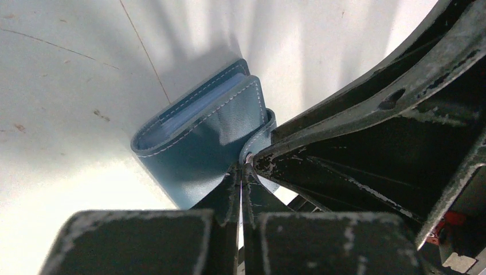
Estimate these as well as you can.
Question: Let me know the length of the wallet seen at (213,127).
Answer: 7.2cm

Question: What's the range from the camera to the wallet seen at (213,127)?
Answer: 12.6cm

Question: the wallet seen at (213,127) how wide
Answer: 4.8cm

